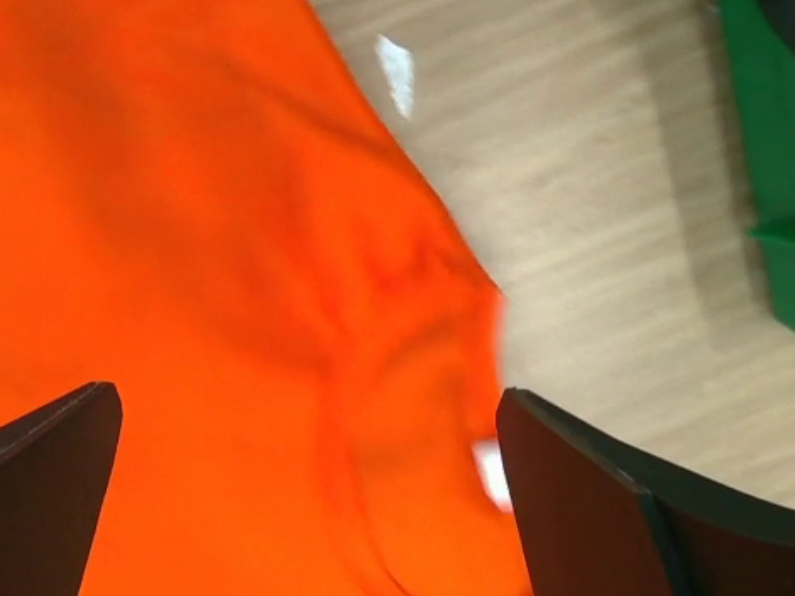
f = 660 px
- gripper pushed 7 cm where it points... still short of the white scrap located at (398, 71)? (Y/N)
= Y.
